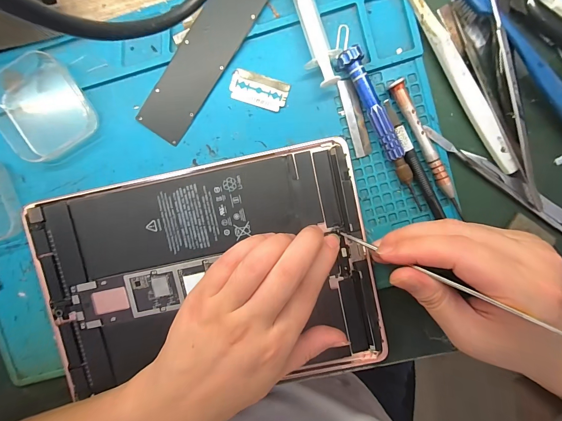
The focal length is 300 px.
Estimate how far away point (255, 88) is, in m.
0.218
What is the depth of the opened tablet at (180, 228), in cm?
23.0
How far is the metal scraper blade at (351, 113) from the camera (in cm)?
22.0
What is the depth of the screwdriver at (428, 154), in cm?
21.7
